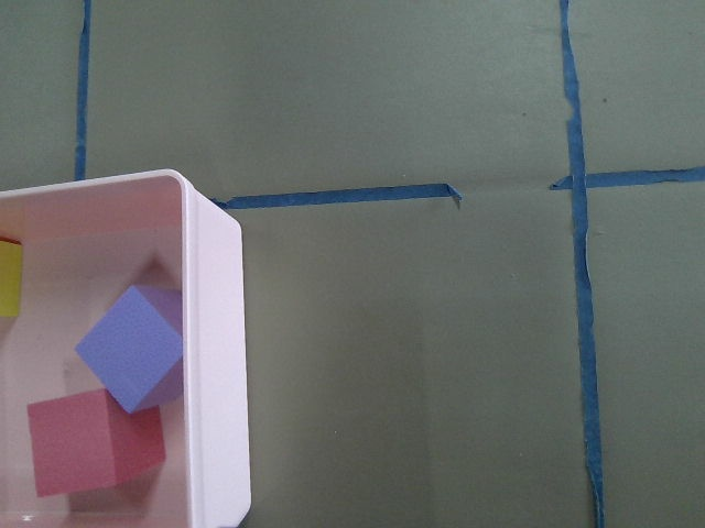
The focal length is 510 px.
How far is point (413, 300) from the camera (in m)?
0.371
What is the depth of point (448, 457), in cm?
35.5
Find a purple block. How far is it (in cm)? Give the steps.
Pixel: (133, 349)
Opposite edges: (129, 287), (129, 411)
Apparent size = 411 - 287 = 124 px
Physical size ≈ 8.2 cm
Depth = focal length · physical size / apparent size = 510 · 8.2 / 124 = 33.7 cm
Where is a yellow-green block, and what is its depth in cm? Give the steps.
Pixel: (11, 252)
Opposite edges: (11, 242), (11, 316)
Apparent size = 316 - 242 = 74 px
Physical size ≈ 6.1 cm
Depth = focal length · physical size / apparent size = 510 · 6.1 / 74 = 42.0 cm
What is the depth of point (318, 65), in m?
0.405
